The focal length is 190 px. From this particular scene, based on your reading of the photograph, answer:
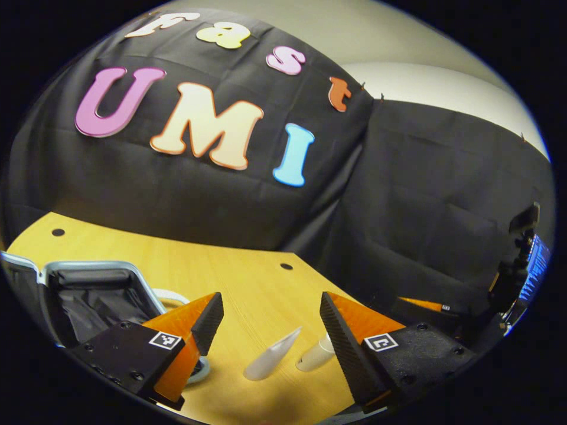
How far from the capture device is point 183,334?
0.209ft

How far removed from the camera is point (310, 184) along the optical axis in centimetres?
84.6

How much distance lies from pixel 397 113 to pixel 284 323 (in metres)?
1.39

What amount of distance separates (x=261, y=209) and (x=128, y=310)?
60.9 cm

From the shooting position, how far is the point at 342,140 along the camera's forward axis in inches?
34.13

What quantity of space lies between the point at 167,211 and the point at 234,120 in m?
0.42

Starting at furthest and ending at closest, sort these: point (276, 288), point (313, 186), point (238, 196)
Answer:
1. point (313, 186)
2. point (238, 196)
3. point (276, 288)

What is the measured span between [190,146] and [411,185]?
1.03m

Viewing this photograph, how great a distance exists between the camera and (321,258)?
1084 millimetres

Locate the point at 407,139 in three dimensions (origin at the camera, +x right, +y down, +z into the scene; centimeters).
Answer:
(74.4, -49.7, 87.4)

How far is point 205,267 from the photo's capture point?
19.79 inches

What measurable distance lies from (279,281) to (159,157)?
594 mm

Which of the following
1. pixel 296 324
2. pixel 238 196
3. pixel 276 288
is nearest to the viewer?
pixel 296 324

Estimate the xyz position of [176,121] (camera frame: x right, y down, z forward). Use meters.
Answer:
(-0.328, -0.324, 0.455)

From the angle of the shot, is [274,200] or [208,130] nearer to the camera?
[208,130]

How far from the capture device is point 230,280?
0.49 metres

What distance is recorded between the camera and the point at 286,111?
667 millimetres

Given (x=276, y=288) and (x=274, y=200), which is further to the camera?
(x=274, y=200)

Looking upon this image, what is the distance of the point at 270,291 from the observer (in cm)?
49.3

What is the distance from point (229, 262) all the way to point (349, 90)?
1152 millimetres

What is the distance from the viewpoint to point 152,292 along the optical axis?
23.2cm

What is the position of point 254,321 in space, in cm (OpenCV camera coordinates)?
(-6.1, 27.0, 34.5)

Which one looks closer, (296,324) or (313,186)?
(296,324)
